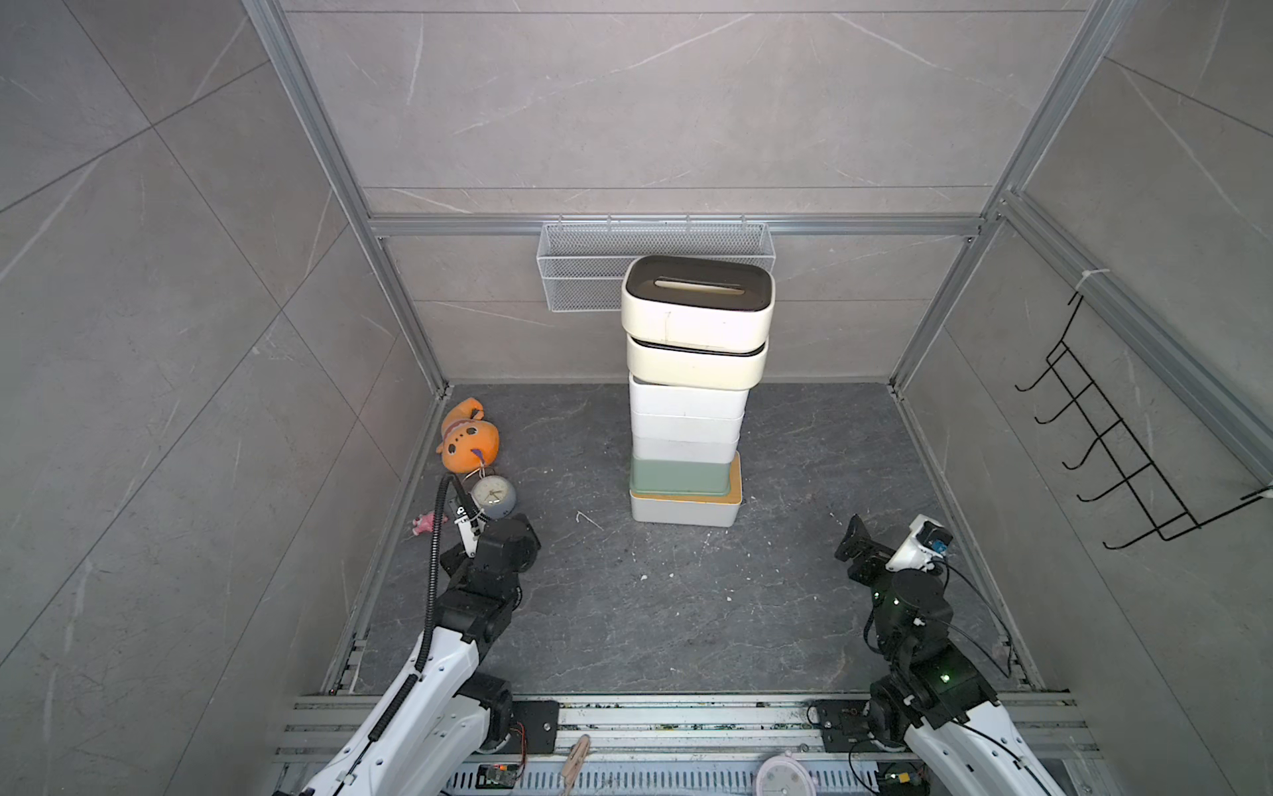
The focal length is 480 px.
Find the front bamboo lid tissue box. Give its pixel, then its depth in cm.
(715, 428), 77.5 cm
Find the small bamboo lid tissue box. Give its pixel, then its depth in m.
(646, 450), 0.829 m
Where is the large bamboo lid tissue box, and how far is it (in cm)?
(678, 511), 92.1 cm
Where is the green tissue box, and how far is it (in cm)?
(648, 477), 89.4 cm
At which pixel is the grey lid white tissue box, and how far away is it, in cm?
(646, 398), 72.6 cm
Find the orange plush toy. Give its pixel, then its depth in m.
(469, 441), 1.000 m
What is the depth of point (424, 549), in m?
0.951
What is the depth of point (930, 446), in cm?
116.8
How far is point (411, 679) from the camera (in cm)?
49.5
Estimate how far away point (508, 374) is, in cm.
125.4
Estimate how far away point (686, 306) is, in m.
0.600
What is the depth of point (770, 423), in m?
1.150
